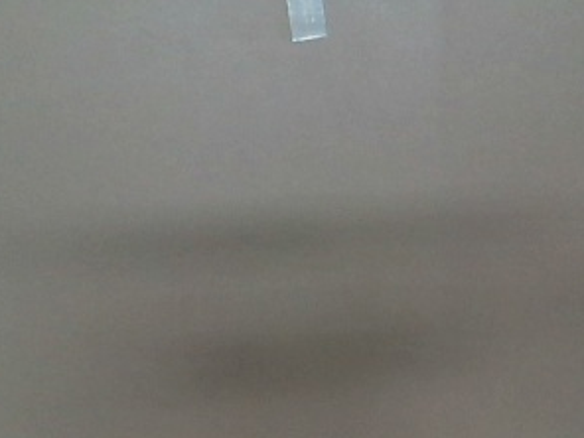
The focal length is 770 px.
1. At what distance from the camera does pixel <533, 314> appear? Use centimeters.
The distance between the lens and pixel <533, 314> is 55.4 centimeters.
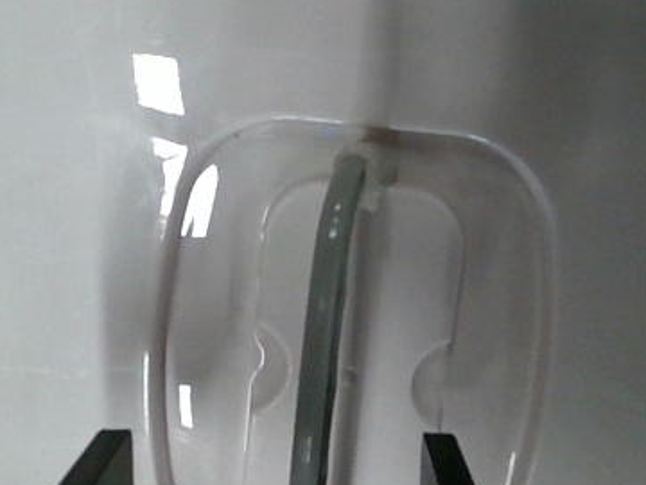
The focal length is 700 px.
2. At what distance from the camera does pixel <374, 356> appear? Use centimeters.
The distance between the lens and pixel <374, 356> is 20.2 centimeters.
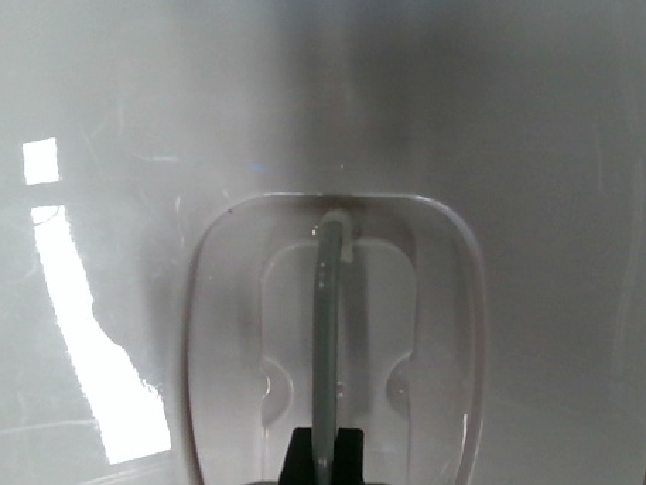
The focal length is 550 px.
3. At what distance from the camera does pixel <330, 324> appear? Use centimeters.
The distance between the lens and pixel <330, 324> is 17.3 centimeters.
